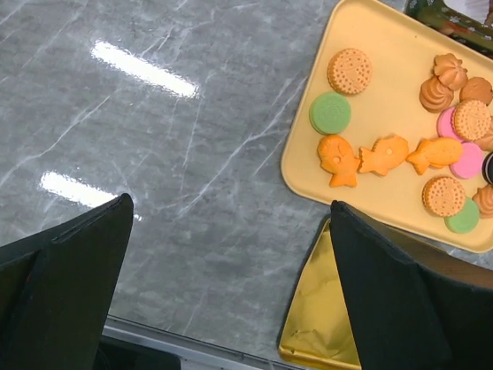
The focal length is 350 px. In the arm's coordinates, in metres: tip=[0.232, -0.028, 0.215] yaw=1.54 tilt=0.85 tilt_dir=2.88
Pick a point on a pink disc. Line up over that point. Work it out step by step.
Pink disc: pixel (468, 166)
Where the gripper would land: (188, 170)
Gap right in the image ≈ 0.330 m
Gap up in the image ≈ 0.003 m
Image right, in the arm's axes = (cos(yaw), sin(yaw)) = (cos(1.54), sin(1.54)) = (0.031, 1.000)
Image up, in the arm's axes = (-sin(yaw), cos(yaw)) = (-1.000, 0.031)
Move = gap right × image right + gap up × image up = 0.330 × (0.031, 1.000) + 0.003 × (-1.000, 0.031) = (0.007, 0.330) m
New position = tip + move = (0.232, -0.028) + (0.007, 0.330) = (0.239, 0.302) m
Length of the move = √(0.007² + 0.330²) = 0.330 m
Lined up before moving (within 0.02 m)? 0.330 ≥ 0.02, so no
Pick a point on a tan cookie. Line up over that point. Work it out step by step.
Tan cookie: pixel (350, 70)
Where the gripper would land: (188, 170)
Gap right in the image ≈ 0.166 m
Gap up in the image ≈ 0.105 m
Image right, in the arm's axes = (cos(yaw), sin(yaw)) = (cos(1.54), sin(1.54)) = (0.031, 1.000)
Image up, in the arm's axes = (-sin(yaw), cos(yaw)) = (-1.000, 0.031)
Move = gap right × image right + gap up × image up = 0.166 × (0.031, 1.000) + 0.105 × (-1.000, 0.031) = (-0.100, 0.169) m
New position = tip + move = (0.232, -0.028) + (-0.100, 0.169) = (0.132, 0.141) m
Length of the move = √((-0.100)² + 0.169²) = 0.196 m
Lined up before moving (within 0.02 m)? 0.196 ≥ 0.02, so no
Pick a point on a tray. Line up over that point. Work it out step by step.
Tray: pixel (401, 47)
Where the gripper would land: (188, 170)
Gap right in the image ≈ 0.235 m
Gap up in the image ≈ 0.137 m
Image right, in the arm's axes = (cos(yaw), sin(yaw)) = (cos(1.54), sin(1.54)) = (0.031, 1.000)
Image up, in the arm's axes = (-sin(yaw), cos(yaw)) = (-1.000, 0.031)
Move = gap right × image right + gap up × image up = 0.235 × (0.031, 1.000) + 0.137 × (-1.000, 0.031) = (-0.130, 0.239) m
New position = tip + move = (0.232, -0.028) + (-0.130, 0.239) = (0.102, 0.211) m
Length of the move = √((-0.130)² + 0.239²) = 0.272 m
Lined up before moving (within 0.02 m)? 0.272 ≥ 0.02, so no
